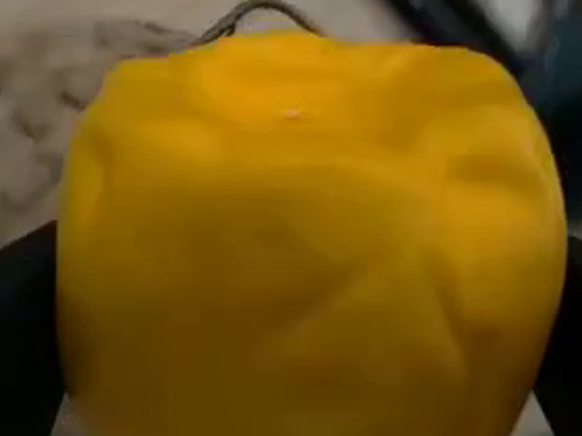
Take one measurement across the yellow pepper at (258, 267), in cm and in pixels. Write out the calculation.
Real size ~ 6.4 cm
Opposite edges: (59, 267), (564, 267)
Size in the image = 564 - 59 = 505 px
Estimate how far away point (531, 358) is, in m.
0.083
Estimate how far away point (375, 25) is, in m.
0.508
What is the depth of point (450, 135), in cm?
8.5
